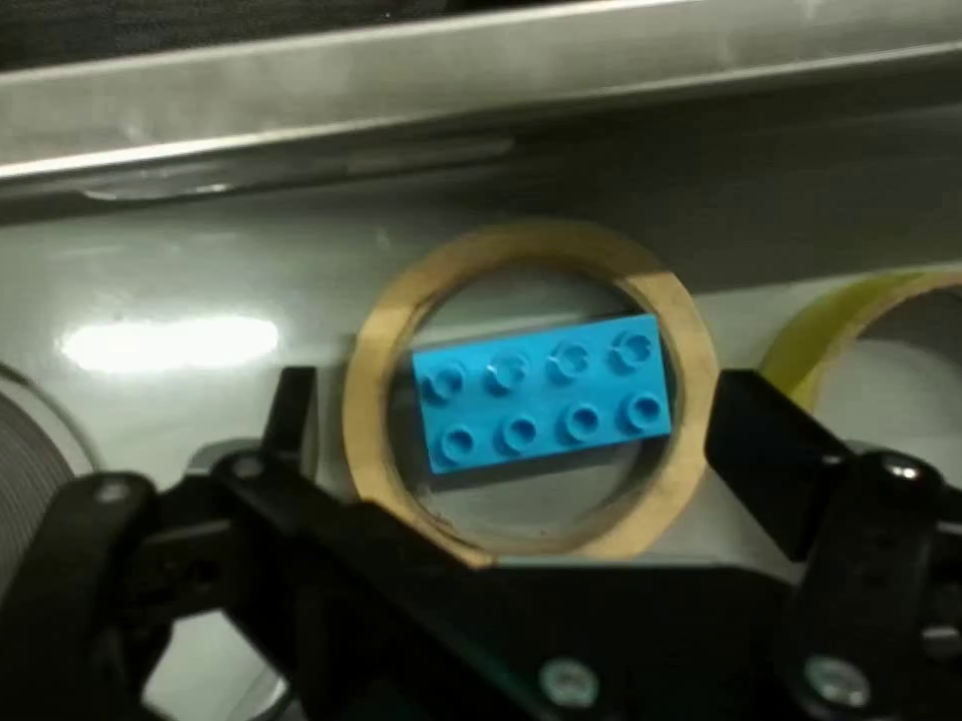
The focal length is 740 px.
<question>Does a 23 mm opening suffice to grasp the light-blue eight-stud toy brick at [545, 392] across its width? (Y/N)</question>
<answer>N.</answer>
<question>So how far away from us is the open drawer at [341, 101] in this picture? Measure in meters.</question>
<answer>0.162 m.</answer>
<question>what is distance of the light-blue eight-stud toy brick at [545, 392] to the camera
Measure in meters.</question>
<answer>0.226 m.</answer>
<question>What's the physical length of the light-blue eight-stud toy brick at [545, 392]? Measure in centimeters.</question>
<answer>7.6 cm.</answer>
